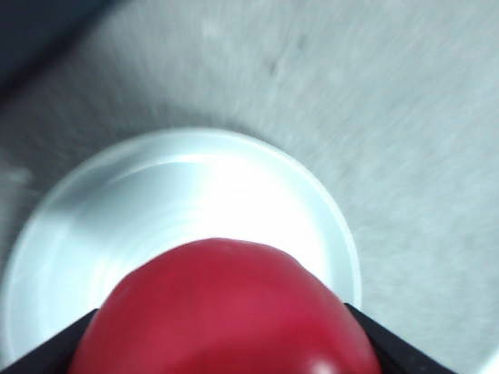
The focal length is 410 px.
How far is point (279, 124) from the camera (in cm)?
24.3
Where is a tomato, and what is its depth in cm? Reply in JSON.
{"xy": [223, 342], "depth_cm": 7.4}
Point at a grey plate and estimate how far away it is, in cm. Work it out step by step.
Pixel: (63, 247)
Edge pixels: (8, 261), (337, 206)
Apparent size = sqrt((337 - 8)**2 + (261 - 206)**2) = 334 px
True size ~ 17.6 cm
Distance = focal length * true size / apparent size = 410 * 17.6 / 334 = 21.6 cm
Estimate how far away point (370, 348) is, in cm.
8.8
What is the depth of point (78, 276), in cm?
21.7
